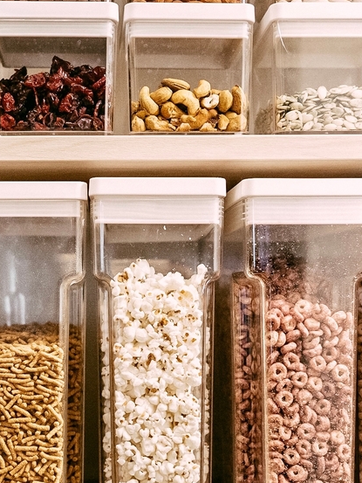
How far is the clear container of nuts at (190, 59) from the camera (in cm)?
88.4
